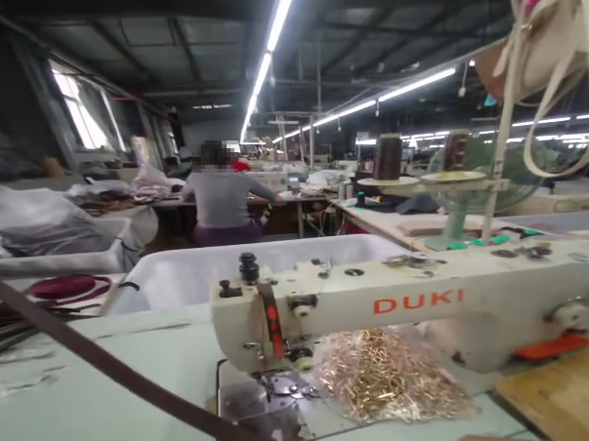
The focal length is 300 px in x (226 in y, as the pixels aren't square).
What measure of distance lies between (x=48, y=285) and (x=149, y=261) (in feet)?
1.04

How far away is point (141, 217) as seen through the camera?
6.535 ft

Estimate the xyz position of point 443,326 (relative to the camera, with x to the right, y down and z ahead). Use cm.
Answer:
(22.4, 20.8, 40.4)

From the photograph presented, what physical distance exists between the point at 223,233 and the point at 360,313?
1742mm

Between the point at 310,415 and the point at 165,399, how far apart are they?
0.20 meters

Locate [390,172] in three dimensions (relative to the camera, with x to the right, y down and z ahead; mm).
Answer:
(196, -128, 634)

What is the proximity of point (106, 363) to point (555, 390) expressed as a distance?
484 millimetres

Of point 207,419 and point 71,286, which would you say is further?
point 71,286

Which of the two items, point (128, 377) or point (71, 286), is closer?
point (128, 377)

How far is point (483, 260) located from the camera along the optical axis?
0.33 meters

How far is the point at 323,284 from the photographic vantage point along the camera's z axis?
0.28 metres

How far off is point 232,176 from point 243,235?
52.1 centimetres

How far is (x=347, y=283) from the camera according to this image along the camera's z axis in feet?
0.93

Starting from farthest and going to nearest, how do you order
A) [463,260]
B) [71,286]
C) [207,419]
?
[71,286]
[463,260]
[207,419]

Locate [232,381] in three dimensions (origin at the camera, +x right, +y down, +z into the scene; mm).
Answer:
(-86, 291, 376)

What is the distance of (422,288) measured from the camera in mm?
290

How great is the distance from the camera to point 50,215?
5.106 ft

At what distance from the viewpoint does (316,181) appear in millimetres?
3574

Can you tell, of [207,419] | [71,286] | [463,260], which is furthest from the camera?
[71,286]

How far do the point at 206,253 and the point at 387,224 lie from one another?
850 mm

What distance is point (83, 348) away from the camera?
0.742 feet

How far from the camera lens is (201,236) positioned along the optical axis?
193.4cm
